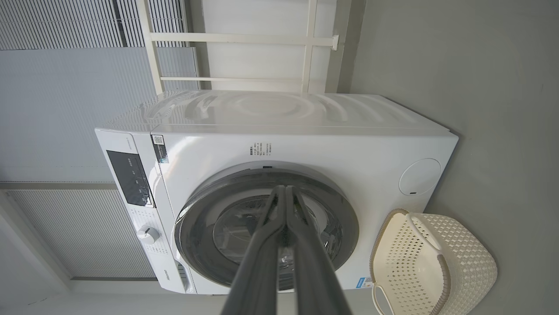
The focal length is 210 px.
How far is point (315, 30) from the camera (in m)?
1.094
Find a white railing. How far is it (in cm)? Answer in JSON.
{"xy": [307, 40], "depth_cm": 105.1}
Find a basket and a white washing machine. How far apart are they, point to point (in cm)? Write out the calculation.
Basket: pixel (453, 268), depth ≈ 35.4 cm
White washing machine: pixel (202, 149), depth ≈ 44.3 cm
Gap across the image ≈ 50.1 cm
Depth gap = 44.3 - 35.4 = 8.9 cm
Distance = √(gap across the image² + depth gap²) = √(50.1² + 8.9²) = 50.9 cm
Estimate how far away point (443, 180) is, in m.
0.529
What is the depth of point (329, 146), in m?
0.452
